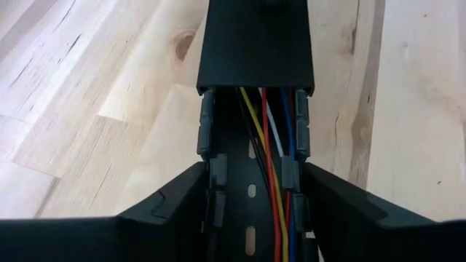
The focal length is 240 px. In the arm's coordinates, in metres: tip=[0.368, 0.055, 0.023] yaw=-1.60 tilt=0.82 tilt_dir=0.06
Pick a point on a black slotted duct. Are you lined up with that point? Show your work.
Black slotted duct: pixel (237, 191)
Where the gripper would land if lowered straight down: (256, 173)
Offset right in the image ≈ -0.009 m
Offset up in the image ≈ -0.009 m
Image right, in the arm's axes = (cos(yaw), sin(yaw)) = (cos(-1.60), sin(-1.60)) = (-0.029, -1.000)
Image up, in the arm's axes = (-sin(yaw), cos(yaw)) = (1.000, -0.029)
Move = offset right × image right + offset up × image up = -0.009 × (-0.029, -1.000) + (-0.009) × (1.000, -0.029) = (-0.009, 0.009) m
Goal = tip + move = (0.368, 0.055) + (-0.009, 0.009) = (0.359, 0.064) m
Distance to move = √((-0.009)² + 0.009²) = 0.013 m
Lined up (within 0.02 m)? 0.013 < 0.02, so yes
